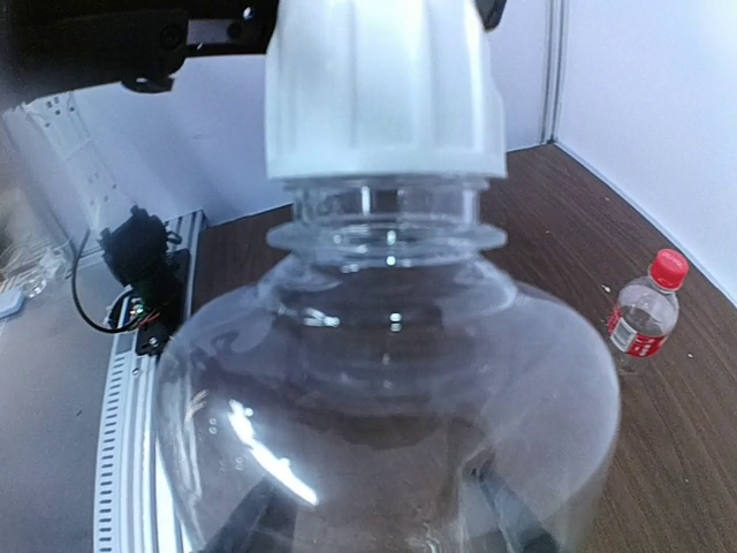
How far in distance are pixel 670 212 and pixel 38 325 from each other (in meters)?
1.08

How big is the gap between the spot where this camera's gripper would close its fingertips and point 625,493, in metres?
0.32

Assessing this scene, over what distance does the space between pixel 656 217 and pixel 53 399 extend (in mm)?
960

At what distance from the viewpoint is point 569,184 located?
601 mm

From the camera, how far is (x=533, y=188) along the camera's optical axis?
602mm

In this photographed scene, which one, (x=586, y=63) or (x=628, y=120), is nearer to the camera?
(x=628, y=120)

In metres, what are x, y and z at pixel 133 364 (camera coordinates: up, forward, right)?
(-0.118, 0.435, -0.315)

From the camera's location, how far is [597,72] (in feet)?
1.81

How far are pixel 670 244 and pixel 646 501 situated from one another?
1.284 ft

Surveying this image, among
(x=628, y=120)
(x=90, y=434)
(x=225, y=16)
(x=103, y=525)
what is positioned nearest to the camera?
(x=225, y=16)

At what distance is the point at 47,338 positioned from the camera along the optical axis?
18.96 inches

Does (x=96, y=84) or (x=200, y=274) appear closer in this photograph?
(x=96, y=84)

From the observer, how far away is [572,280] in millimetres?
453

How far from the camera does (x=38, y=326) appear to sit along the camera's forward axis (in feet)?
1.65

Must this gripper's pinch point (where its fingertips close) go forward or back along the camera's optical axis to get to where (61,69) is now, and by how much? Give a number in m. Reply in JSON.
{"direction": "back", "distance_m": 0.025}

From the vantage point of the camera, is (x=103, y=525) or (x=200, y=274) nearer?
(x=103, y=525)

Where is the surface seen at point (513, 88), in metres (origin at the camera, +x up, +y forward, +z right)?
(0.361, 0.669, 0.270)

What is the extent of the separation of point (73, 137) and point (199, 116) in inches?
9.82

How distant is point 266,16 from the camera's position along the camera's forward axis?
11.2 centimetres

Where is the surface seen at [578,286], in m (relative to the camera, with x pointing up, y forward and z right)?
(-0.015, 0.447, 0.257)

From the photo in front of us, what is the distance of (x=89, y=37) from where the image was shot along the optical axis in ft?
0.22

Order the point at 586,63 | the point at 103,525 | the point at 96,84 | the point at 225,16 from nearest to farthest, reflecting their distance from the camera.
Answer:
the point at 96,84 < the point at 225,16 < the point at 103,525 < the point at 586,63

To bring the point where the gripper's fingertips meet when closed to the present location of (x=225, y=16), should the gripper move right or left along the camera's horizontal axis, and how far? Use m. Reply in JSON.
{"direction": "left", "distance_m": 0.050}

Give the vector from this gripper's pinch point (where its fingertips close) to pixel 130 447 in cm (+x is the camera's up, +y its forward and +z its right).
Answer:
(-14.0, 25.9, -27.6)

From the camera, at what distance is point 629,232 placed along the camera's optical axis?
0.50 metres

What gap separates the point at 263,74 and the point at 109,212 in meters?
0.31

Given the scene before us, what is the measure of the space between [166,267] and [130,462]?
25.8cm
